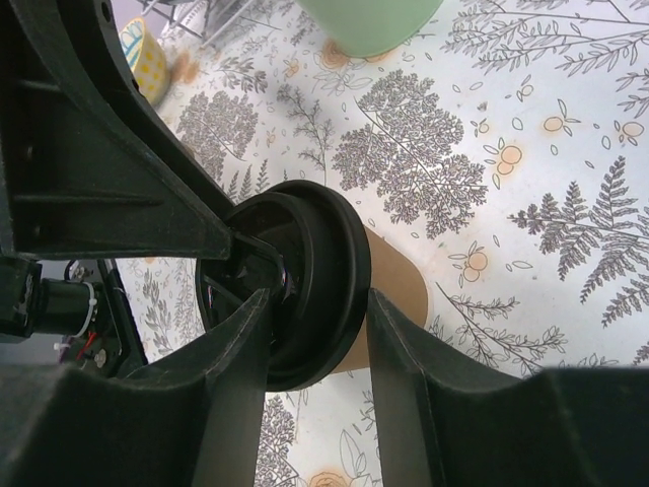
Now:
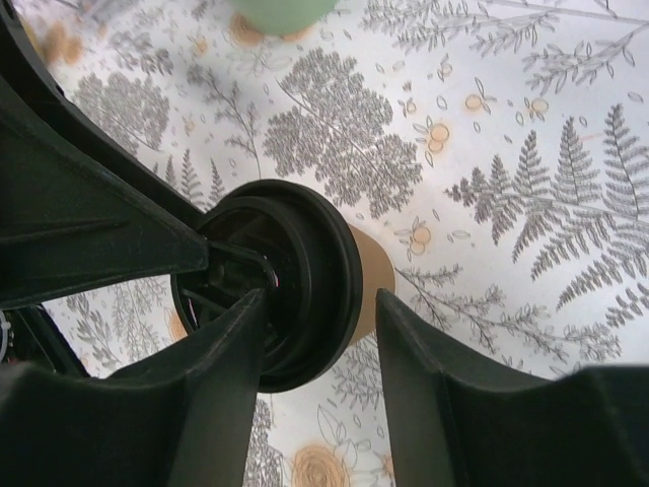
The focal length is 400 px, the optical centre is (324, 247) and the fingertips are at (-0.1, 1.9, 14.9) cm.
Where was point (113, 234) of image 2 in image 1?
[147, 211]
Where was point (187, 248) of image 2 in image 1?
[211, 235]
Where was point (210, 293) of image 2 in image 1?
[230, 284]
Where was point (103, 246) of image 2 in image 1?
[138, 220]
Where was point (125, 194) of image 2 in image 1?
[162, 174]
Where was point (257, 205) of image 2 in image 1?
[280, 200]
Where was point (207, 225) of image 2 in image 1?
[235, 217]
